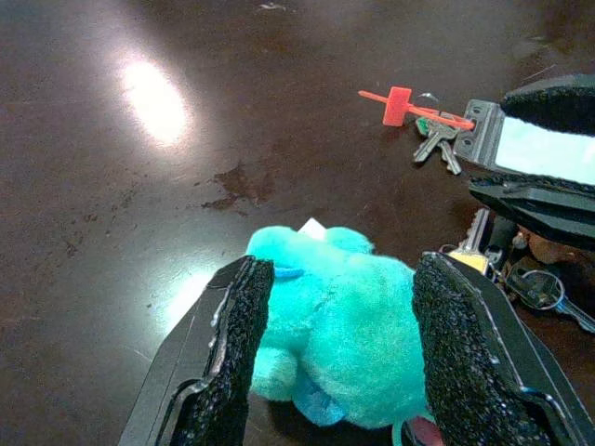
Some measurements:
Query: The spot at column 125, row 388 is how far from the camera?
Result: Roughly 6.3 inches.
Query: How far is the spot at column 87, row 109 from the spot at column 465, row 349?
Result: Roughly 10.8 inches.
Query: Tell me how far it is between the spot at column 162, row 362 and the spot at column 340, row 135.
Result: Roughly 7.8 inches.
Query: Between the spot at column 87, row 109 and the spot at column 465, row 349, which is at greater depth?
Result: The spot at column 87, row 109.
Query: Tell me which of the spot at column 283, row 194 and the spot at column 162, row 362 is more distant from the lens.
Result: The spot at column 283, row 194.
Query: Tell me if the spot at column 340, row 135 is nearer to the camera than 20 inches.
Result: Yes.
Query: Estimate the camera's range to the spot at column 244, row 190.
Result: Roughly 8.7 inches.
Query: Distance from the spot at column 125, row 388 to the spot at column 283, row 194?
Result: Roughly 4.8 inches.
